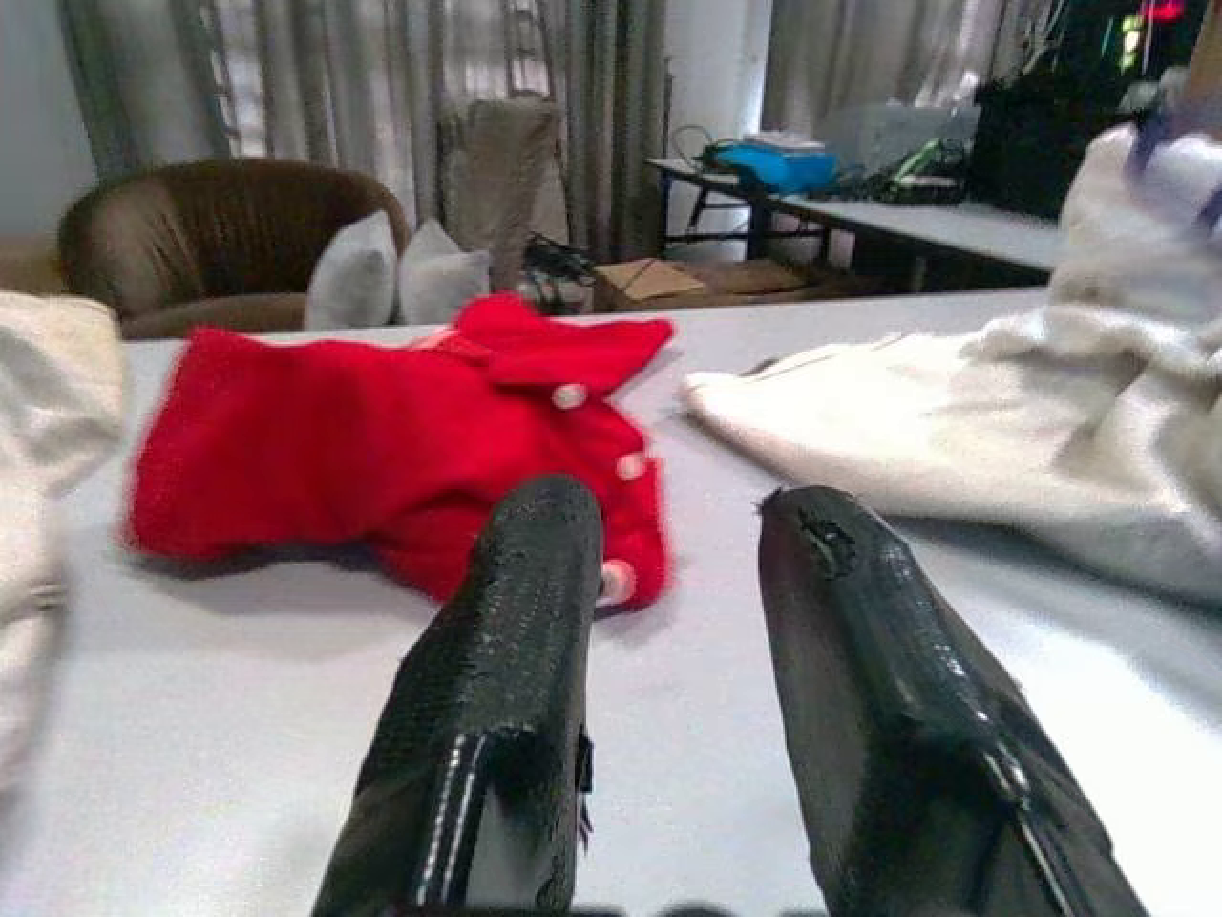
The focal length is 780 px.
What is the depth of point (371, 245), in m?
1.29
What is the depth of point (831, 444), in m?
0.42
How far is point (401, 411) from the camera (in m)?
0.31
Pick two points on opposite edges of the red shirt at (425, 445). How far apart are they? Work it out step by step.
Physical span ≈ 22.4 cm
Endpoints: (145, 434), (651, 455)
Span in pixels = sqrt((651 - 145)^2 + (455 - 434)^2) = 506 px
